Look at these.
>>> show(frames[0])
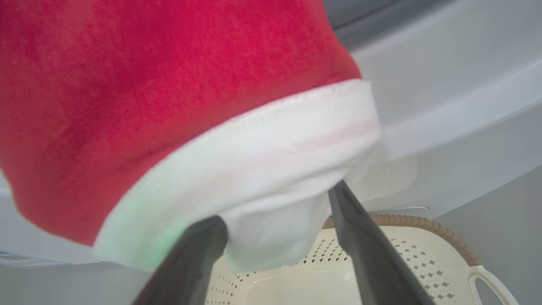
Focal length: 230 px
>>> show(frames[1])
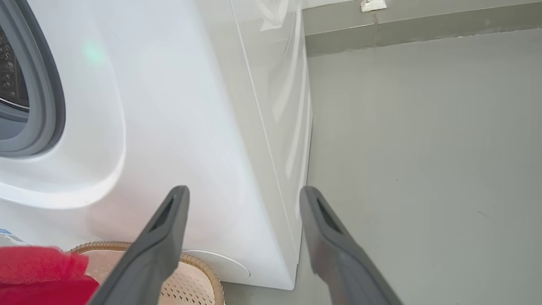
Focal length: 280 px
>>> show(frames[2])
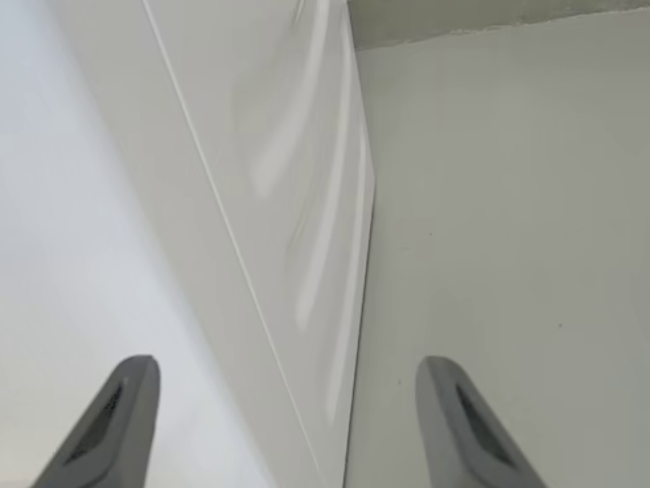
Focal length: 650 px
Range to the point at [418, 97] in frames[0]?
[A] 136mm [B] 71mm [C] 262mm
A
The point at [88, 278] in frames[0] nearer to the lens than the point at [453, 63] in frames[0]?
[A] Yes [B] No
B
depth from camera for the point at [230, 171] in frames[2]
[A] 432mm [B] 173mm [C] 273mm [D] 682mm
C
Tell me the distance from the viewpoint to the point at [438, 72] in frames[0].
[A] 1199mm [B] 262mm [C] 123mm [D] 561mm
C
